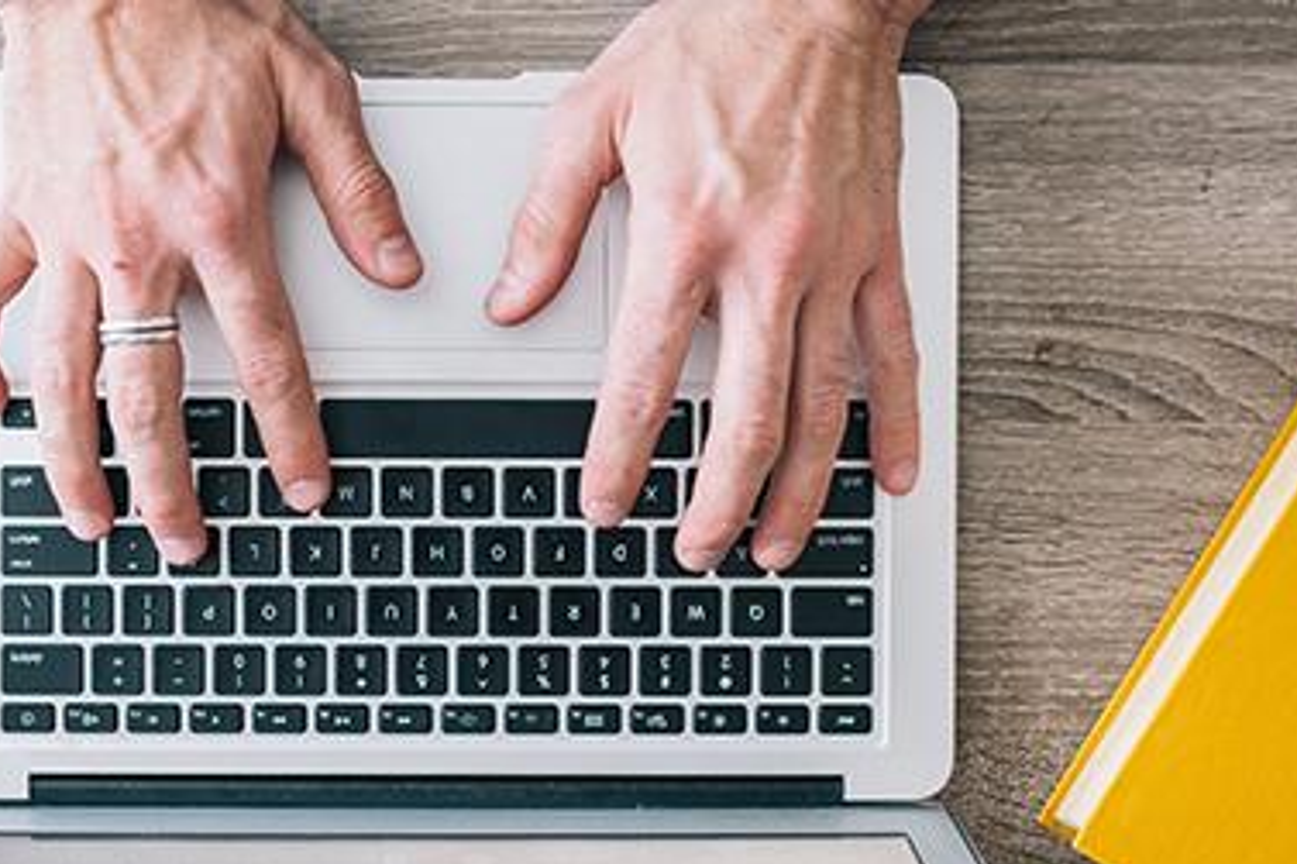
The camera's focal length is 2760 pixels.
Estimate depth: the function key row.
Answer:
864 mm.
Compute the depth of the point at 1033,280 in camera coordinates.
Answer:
884 mm.
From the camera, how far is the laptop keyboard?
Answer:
860 mm.
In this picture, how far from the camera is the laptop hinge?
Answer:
871 mm.
